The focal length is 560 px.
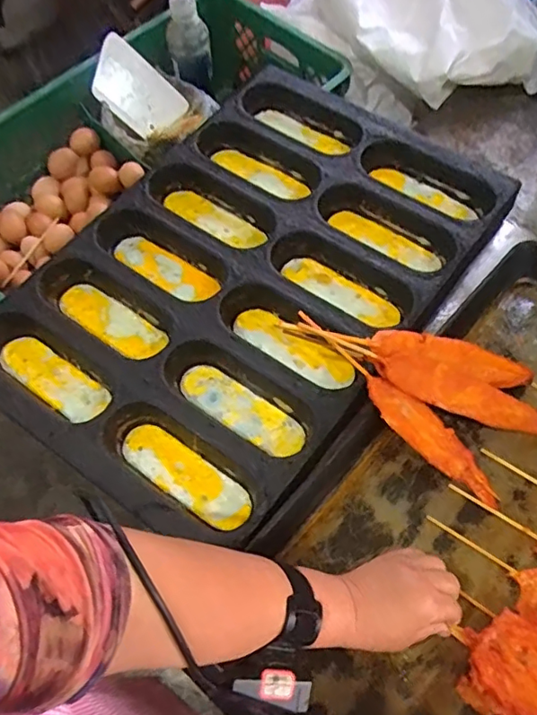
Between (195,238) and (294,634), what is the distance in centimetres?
52.2

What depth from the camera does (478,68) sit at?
86.7 cm

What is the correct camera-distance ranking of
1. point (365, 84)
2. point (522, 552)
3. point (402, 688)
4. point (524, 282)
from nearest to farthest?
point (402, 688), point (522, 552), point (524, 282), point (365, 84)

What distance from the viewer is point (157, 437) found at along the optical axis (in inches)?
23.87

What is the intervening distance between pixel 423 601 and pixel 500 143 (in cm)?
70.7

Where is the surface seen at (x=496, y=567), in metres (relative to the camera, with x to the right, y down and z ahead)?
(0.216, 0.200, 0.499)

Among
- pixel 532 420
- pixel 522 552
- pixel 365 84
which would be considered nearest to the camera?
pixel 522 552

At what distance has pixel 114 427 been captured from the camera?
1.928 ft

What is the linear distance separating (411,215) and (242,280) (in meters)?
0.242

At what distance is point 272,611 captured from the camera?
37.7cm

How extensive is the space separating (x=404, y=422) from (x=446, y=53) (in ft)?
1.941

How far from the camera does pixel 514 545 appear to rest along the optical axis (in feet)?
1.667

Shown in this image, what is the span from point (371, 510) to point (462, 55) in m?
0.680

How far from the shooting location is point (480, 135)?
87.1 centimetres

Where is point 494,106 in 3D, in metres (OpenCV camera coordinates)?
(0.350, -0.382, 0.907)

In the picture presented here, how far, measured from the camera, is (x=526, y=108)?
911mm

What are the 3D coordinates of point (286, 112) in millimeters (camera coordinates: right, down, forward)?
(27, -351, 871)

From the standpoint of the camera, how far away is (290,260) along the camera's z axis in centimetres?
72.8

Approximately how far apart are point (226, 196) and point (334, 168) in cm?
14.6

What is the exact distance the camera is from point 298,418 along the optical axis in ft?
1.980

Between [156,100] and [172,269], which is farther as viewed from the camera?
[156,100]

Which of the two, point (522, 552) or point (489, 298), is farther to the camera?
point (489, 298)

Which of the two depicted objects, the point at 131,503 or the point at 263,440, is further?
the point at 263,440
